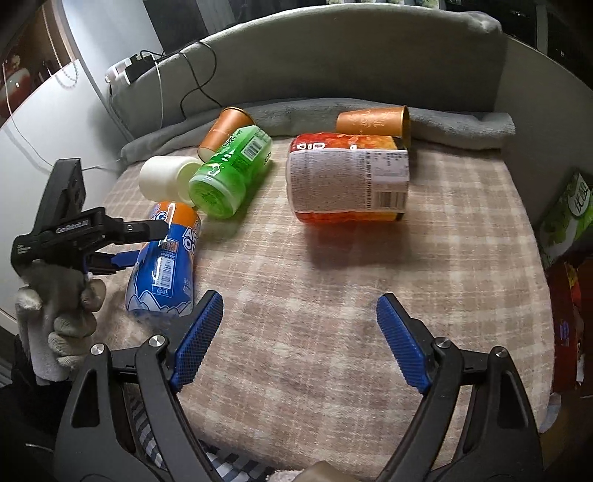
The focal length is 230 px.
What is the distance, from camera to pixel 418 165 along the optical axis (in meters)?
0.245

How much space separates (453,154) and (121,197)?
619 millimetres

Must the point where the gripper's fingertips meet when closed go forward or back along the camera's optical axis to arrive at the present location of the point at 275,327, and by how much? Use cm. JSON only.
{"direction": "forward", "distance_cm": 4.9}

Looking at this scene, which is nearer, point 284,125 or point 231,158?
point 231,158

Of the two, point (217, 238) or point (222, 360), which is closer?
point (222, 360)

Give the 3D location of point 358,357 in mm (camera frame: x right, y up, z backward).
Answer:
(45, -92, -148)

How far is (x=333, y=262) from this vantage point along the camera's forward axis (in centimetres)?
20.2

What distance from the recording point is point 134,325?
20.4 cm

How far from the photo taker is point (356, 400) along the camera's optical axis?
13.0 cm

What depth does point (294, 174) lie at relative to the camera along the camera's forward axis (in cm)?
17.1

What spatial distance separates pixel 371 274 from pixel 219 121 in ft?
0.987

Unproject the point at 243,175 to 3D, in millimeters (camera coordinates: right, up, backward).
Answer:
(-61, 66, -247)

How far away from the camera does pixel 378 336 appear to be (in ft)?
0.508

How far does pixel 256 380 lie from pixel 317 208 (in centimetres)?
14.9

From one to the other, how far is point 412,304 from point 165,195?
0.300 m

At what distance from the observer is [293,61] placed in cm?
27.5

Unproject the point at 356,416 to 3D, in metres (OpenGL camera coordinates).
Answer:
(0.043, -0.132, -0.123)

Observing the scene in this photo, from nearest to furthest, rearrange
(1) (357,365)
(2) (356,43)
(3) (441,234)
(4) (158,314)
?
(1) (357,365) < (4) (158,314) < (3) (441,234) < (2) (356,43)

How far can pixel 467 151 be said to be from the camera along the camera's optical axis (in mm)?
240

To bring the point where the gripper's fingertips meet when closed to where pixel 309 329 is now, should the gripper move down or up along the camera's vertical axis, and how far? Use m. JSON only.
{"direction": "down", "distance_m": 0.039}

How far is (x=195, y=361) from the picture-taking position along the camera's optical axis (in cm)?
7.4

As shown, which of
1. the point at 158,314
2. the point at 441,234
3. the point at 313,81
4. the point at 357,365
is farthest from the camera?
the point at 313,81

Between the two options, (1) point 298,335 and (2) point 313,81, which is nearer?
(1) point 298,335

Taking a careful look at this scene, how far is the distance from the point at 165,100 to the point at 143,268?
0.400 meters

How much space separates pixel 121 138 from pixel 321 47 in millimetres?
613

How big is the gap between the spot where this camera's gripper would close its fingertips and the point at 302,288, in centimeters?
6.5

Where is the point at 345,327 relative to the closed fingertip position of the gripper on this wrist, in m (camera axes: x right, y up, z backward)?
(0.036, -0.036, -0.036)
